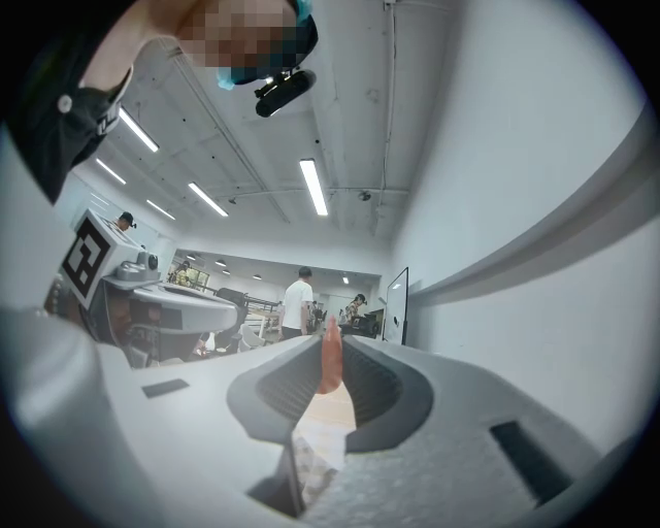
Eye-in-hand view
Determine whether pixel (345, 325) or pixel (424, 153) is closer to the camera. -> pixel (424, 153)
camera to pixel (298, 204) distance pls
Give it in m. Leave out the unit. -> 3.79
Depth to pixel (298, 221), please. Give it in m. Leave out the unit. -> 4.56
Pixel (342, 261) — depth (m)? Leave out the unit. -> 3.95
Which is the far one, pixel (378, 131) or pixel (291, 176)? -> pixel (291, 176)
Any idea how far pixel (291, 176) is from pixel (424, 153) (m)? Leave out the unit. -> 2.44
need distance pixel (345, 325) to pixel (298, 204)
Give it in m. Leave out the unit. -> 3.06
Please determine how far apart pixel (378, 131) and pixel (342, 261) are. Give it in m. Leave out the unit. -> 2.90
